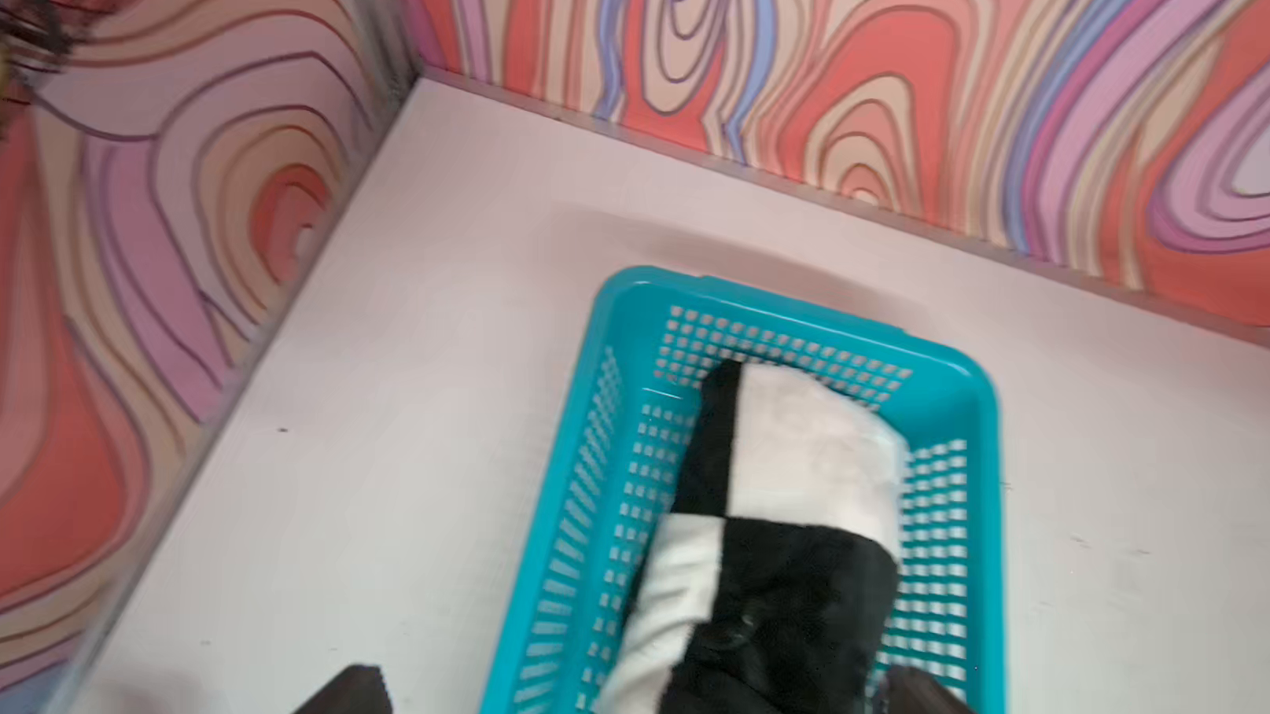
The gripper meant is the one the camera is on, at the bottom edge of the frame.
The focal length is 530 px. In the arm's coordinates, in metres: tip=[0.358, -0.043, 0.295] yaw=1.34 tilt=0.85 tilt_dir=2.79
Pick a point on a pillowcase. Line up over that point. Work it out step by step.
Pillowcase: pixel (761, 587)
Where the gripper would land: (569, 639)
Error right in the image: about 0.104 m
Error up in the image: about 0.028 m
Image right, in the arm's axes = (cos(yaw), sin(yaw)) = (cos(1.34), sin(1.34)) = (0.229, 0.973)
Image up, in the arm's axes = (-sin(yaw), cos(yaw)) = (-0.973, 0.229)
Move = error right * image right + error up * image up = 0.104 * (0.229, 0.973) + 0.028 * (-0.973, 0.229) = (-0.003, 0.108) m
Goal = tip + move = (0.358, -0.043) + (-0.003, 0.108) = (0.355, 0.065) m
Length of the move = sqrt((-0.003)^2 + 0.108^2) = 0.108 m
Lined up to begin with (within 0.02 m)? 0.108 >= 0.02, so no
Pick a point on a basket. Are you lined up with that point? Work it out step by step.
Basket: pixel (767, 304)
Where the gripper would land: (569, 639)
Error right in the image: about 0.117 m
Error up in the image: about 0.191 m
Image right, in the arm's axes = (cos(yaw), sin(yaw)) = (cos(1.34), sin(1.34)) = (0.229, 0.973)
Image up, in the arm's axes = (-sin(yaw), cos(yaw)) = (-0.973, 0.229)
Move = error right * image right + error up * image up = 0.117 * (0.229, 0.973) + 0.191 * (-0.973, 0.229) = (-0.159, 0.158) m
Goal = tip + move = (0.358, -0.043) + (-0.159, 0.158) = (0.199, 0.115) m
Length of the move = sqrt((-0.159)^2 + 0.158^2) = 0.224 m
Lined up (within 0.02 m)? 0.224 >= 0.02, so no
